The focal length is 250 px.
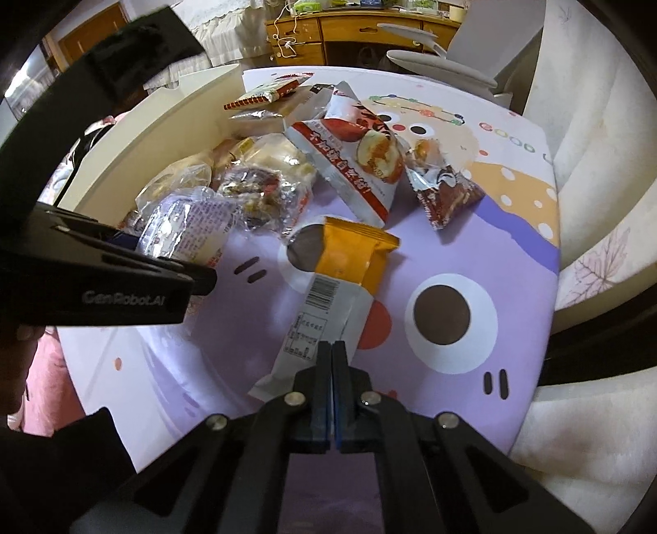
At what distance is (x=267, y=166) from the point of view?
193 millimetres

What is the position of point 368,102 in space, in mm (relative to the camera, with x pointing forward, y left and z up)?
(268, -50, 239)

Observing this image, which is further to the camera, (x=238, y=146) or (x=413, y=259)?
(x=238, y=146)

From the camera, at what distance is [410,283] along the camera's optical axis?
0.534 ft

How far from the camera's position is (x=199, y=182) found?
0.19 metres

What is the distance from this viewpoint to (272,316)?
0.544ft

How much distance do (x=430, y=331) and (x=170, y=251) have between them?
0.17m

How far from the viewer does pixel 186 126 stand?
208 mm

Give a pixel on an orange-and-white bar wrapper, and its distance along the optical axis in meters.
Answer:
(332, 295), 0.143 meters

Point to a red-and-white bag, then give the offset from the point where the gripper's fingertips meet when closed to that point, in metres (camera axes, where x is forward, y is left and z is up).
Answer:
(352, 164), offset (0.028, -0.014, 0.117)

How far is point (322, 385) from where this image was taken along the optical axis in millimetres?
84

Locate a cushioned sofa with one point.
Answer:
(596, 164)

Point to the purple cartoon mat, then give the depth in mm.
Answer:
(451, 254), 167 mm

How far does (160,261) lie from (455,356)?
0.17m

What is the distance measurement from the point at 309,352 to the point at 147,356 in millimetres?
150

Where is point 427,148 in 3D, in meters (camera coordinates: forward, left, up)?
(0.179, -0.082, 0.114)

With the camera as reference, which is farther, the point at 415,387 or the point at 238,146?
the point at 238,146

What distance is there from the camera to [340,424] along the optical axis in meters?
0.07

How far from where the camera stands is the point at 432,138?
22.4 cm

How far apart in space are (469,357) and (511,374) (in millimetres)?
36

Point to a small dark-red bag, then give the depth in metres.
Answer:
[443, 197], 0.162 metres

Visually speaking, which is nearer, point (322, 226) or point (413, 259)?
point (413, 259)
